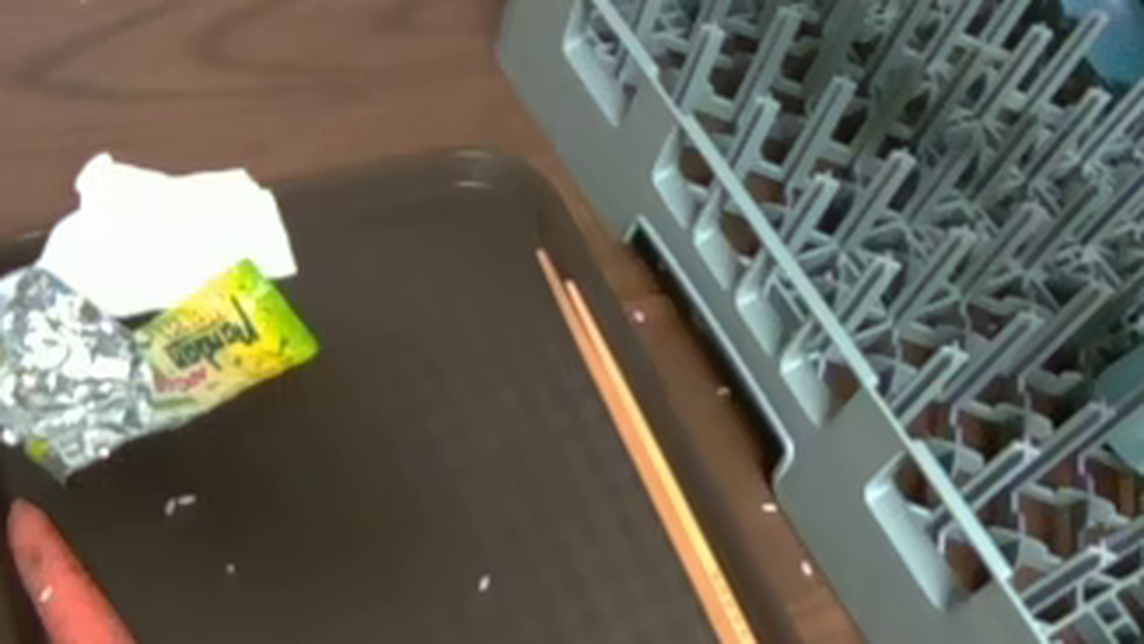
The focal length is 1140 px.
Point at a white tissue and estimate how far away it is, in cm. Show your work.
Location: (166, 229)
Edge pixels: (54, 230), (290, 255)
Span in the image = √((290 - 54)² + (255 - 230)²) = 237 px
Real span ≈ 10.3 cm
Distance from the camera = focal length × real span / span in the image = 1140 × 10.3 / 237 = 49.5 cm
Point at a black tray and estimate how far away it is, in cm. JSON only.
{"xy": [414, 470], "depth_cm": 51.3}
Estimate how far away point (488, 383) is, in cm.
54.7
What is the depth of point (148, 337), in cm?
50.1
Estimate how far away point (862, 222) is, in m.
0.619
